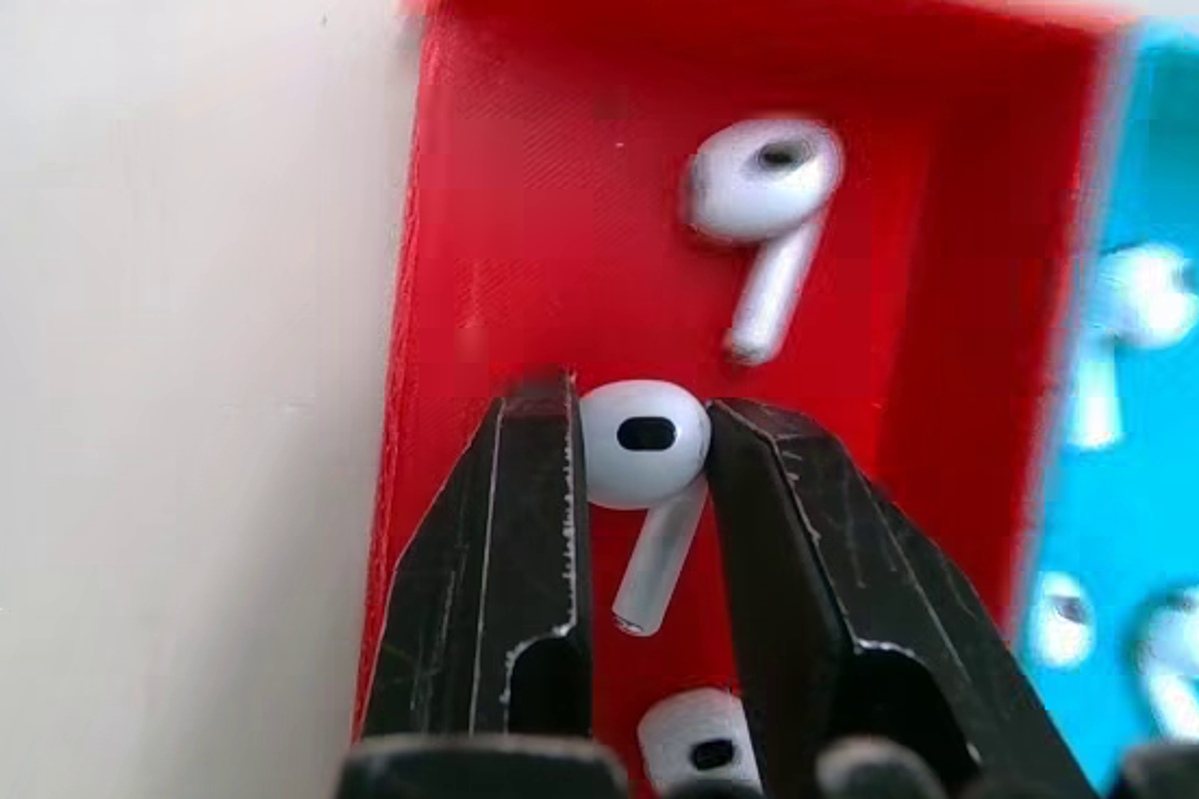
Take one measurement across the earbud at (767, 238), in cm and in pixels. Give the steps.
Actual span ≈ 1.8 cm
Opposite edges: (688, 211), (813, 254)
Span in pixels = √((813 − 688)² + (254 − 211)²) = 132 px
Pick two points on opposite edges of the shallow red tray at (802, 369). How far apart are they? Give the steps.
Actual span ≈ 7.9 cm
Opposite edges: (397, 290), (1043, 416)
Span in pixels = √((1043 − 397)² + (416 − 290)²) = 658 px
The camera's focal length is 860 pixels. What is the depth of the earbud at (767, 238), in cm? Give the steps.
Depth = focal length × actual span / span in pixels = 860 × 1.8 / 132 = 11.7 cm
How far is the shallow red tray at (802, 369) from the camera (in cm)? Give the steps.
Depth = focal length × actual span / span in pixels = 860 × 7.9 / 658 = 10.3 cm
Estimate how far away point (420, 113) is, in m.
0.107
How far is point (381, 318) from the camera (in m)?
0.112
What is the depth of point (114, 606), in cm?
11.0
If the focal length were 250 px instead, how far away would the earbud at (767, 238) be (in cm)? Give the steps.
Depth = focal length × actual span / span in pixels = 250 × 1.8 / 132 = 3.4 cm
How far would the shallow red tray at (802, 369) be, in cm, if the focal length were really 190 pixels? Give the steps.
Depth = focal length × actual span / span in pixels = 190 × 7.9 / 658 = 2.3 cm
